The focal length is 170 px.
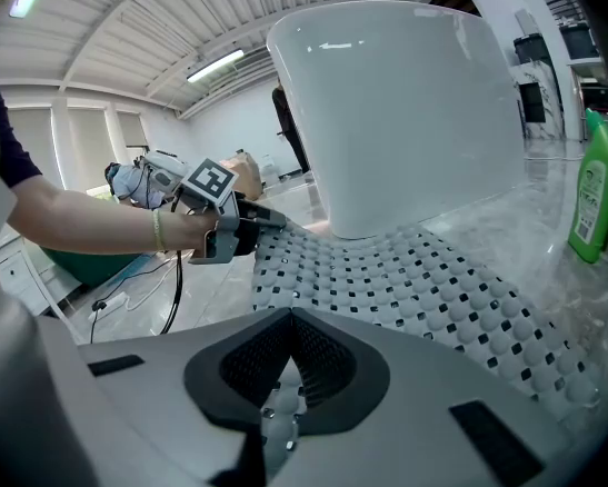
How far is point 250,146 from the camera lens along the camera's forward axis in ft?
12.167

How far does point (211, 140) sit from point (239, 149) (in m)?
0.859

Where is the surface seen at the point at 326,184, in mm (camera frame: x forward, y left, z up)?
(397, -56, 146)

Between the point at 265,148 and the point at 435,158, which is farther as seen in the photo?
the point at 265,148

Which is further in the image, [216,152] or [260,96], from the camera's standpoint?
[216,152]

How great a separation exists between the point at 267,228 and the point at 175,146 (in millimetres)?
4396

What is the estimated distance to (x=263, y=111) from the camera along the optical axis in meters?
3.315

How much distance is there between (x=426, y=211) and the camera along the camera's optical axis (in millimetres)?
383

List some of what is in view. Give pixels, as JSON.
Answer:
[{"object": "mat", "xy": [427, 276]}]

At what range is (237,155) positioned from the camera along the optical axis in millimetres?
2133

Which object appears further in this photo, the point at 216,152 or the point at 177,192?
the point at 216,152

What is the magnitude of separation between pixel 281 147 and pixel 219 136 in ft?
5.671

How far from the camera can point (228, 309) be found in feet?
1.102

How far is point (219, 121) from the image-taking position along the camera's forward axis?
11.046 ft

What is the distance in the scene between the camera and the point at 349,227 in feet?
1.388

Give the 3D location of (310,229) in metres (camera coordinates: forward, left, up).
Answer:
(0.584, -0.024, 0.048)

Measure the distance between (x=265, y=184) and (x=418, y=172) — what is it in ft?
12.265

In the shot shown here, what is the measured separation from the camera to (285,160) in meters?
3.902
